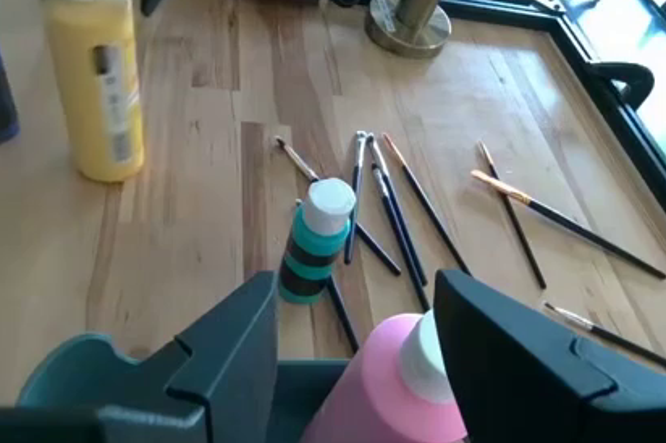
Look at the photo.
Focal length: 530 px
Query: how far apart the teal-banded jar near (325, 209) and the yellow bottle near (88, 7)
(in cm) Format: JSON
Result: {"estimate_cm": 17.3}
Query: Is the teal-banded jar near (325, 209) small enough across to fit a 7 cm opening? Format: JSON
Result: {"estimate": true}
Query: the depth at the yellow bottle near (88, 7) in cm? Format: JSON
Result: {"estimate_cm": 28.9}
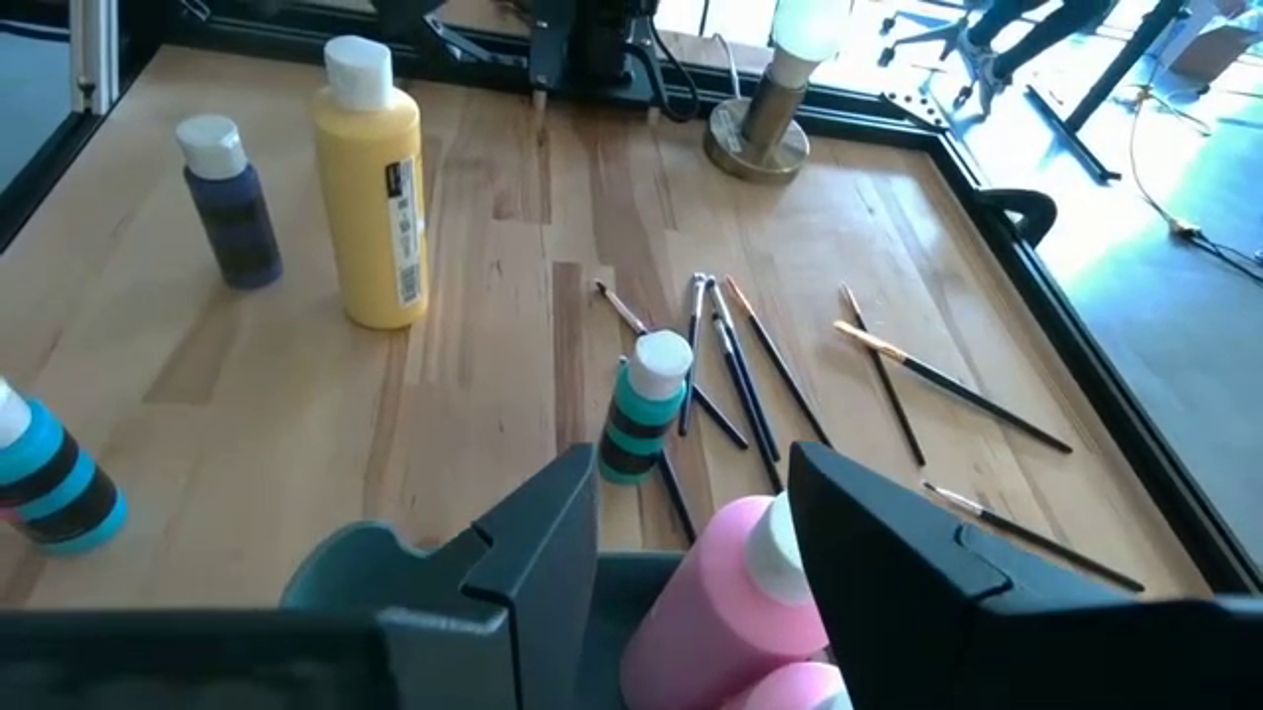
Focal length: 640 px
Query: how far apart the teal-banded jar near (652, 375) and the pink bottle near (731, 628)
(in cm) Format: JSON
Result: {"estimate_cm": 12.9}
Query: Is the yellow bottle near (366, 115) small enough across to fit a 2.6 cm opening? Format: JSON
Result: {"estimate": false}
Query: the depth at the pink bottle near (731, 628) in cm? Format: JSON
Result: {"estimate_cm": 18.0}
